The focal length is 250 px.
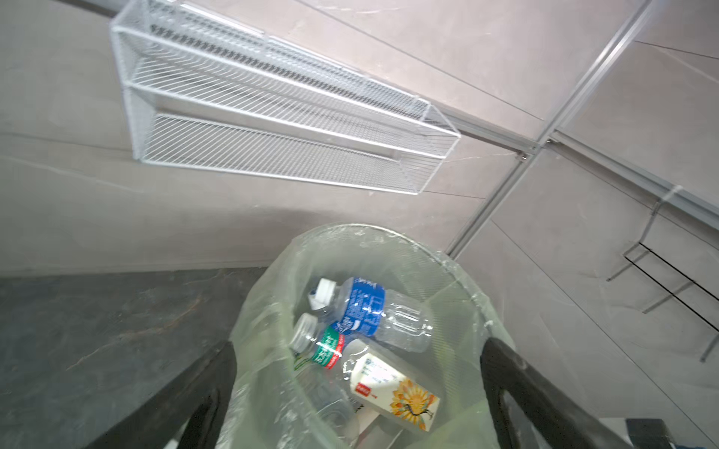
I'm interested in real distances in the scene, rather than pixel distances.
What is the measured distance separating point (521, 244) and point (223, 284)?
80.2 centimetres

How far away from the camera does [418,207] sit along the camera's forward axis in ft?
2.334

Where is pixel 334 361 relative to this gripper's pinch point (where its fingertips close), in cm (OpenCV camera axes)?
(-2.9, 11.4, 20.6)

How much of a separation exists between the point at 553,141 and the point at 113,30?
0.883 metres

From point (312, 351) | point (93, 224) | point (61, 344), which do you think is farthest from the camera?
point (93, 224)

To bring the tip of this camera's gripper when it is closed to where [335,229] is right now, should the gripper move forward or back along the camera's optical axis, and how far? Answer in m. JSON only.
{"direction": "forward", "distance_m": 0.236}

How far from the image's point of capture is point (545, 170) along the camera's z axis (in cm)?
70.9

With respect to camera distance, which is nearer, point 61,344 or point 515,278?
point 61,344

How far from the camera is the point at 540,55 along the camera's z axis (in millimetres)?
540

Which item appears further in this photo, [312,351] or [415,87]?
[415,87]

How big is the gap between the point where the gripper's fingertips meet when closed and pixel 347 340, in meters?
0.247

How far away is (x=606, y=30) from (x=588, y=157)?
261 mm

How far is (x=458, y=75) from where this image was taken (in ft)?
1.631

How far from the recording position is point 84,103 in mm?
325

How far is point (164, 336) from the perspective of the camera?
41.5 cm

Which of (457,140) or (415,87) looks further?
(415,87)

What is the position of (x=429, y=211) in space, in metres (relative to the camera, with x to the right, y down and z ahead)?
(0.206, -0.006, 0.745)

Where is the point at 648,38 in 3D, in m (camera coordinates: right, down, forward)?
(0.630, -0.356, 0.546)

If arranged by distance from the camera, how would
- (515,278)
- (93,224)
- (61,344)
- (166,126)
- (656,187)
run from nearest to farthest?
(166,126), (61,344), (93,224), (656,187), (515,278)

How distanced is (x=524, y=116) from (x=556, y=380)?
2.145 feet

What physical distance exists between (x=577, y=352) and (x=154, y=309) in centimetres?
94.2

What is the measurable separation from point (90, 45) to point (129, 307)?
365 mm

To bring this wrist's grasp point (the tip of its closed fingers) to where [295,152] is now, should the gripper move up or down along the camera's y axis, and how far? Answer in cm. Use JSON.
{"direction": "up", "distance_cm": 14.4}

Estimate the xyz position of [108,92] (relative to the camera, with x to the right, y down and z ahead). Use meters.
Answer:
(-0.327, -0.147, 0.327)

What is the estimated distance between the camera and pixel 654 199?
1.744 feet

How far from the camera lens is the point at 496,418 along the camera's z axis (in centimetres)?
8.5

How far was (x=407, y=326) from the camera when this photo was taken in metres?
0.348
